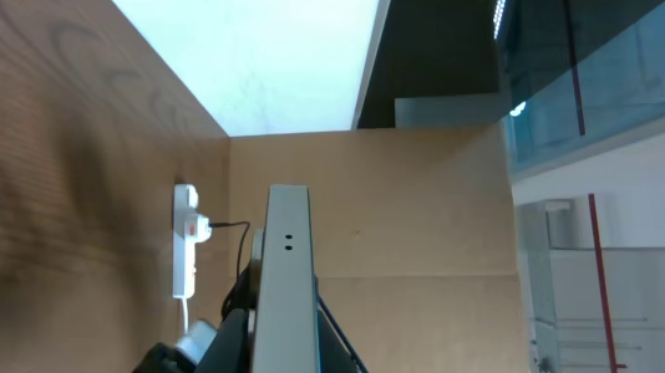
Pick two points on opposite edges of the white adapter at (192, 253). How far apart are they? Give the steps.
Actual size ≈ 20.4 cm
Edge pixels: (192, 185), (192, 295)
Apparent size = 295 - 185 = 110 px
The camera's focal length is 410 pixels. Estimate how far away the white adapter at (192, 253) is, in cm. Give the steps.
Depth = focal length × actual size / apparent size = 410 × 20.4 / 110 = 76.0 cm
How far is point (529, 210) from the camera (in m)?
3.182
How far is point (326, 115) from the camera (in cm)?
104.2
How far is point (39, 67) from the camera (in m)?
0.388
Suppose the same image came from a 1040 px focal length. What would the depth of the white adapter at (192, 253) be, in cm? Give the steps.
Depth = focal length × actual size / apparent size = 1040 × 20.4 / 110 = 192.9 cm
